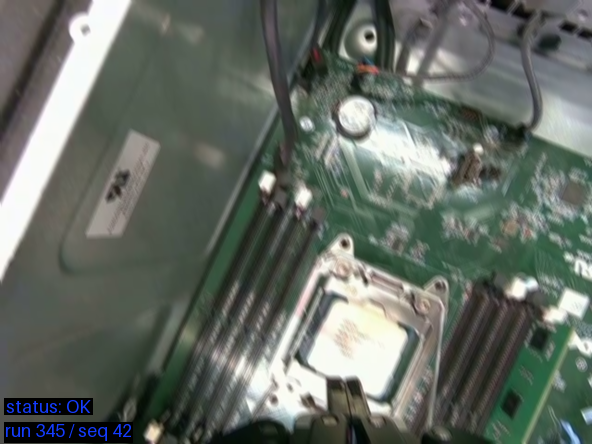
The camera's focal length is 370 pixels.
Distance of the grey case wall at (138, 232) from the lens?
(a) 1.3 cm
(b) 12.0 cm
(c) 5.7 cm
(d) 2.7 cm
b
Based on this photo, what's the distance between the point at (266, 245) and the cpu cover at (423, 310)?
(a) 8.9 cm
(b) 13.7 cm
a
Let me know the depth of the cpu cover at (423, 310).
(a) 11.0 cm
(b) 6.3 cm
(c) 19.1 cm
c
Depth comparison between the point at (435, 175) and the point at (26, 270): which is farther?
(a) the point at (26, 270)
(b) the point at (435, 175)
b
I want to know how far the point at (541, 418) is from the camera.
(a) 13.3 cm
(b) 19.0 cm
b
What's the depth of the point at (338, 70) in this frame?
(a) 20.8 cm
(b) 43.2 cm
a
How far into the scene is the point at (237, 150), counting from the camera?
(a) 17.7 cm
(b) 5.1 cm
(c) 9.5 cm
a
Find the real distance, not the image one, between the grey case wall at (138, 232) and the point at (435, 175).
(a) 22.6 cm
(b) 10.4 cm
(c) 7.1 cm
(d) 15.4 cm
d
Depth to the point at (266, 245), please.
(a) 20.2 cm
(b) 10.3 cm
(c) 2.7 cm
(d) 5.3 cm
a
